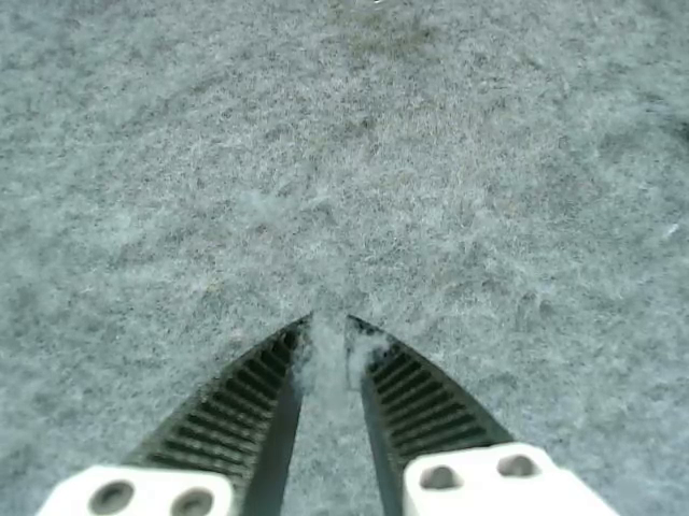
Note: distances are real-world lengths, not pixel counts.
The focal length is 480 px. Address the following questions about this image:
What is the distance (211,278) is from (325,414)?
0.059m

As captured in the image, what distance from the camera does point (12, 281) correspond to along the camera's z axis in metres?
0.161

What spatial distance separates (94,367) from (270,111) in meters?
0.110

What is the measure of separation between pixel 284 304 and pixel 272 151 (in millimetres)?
59

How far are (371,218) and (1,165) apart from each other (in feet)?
0.438

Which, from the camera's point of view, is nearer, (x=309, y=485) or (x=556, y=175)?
(x=309, y=485)

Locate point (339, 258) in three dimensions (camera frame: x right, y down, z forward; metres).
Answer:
(-0.002, 0.001, 0.171)

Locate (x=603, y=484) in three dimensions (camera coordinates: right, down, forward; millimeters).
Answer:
(81, 72, 153)

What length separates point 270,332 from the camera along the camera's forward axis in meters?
0.161

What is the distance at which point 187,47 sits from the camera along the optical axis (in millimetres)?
195

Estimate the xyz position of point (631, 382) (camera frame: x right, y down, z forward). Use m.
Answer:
(0.096, 0.042, 0.164)

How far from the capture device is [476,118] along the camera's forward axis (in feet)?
0.635

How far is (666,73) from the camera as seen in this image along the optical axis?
20.7 centimetres

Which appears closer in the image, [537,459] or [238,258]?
[537,459]

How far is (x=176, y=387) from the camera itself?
154 mm

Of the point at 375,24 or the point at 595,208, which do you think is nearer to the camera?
the point at 595,208

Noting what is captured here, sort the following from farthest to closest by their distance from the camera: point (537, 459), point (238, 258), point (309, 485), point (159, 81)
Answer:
point (159, 81), point (238, 258), point (309, 485), point (537, 459)

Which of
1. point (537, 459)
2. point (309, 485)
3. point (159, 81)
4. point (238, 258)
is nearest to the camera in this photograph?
point (537, 459)

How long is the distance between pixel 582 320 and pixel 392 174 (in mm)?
85

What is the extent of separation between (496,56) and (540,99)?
0.086 ft

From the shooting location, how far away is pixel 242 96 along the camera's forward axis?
7.46 inches

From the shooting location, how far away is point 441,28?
0.207 m

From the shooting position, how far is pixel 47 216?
16.9cm
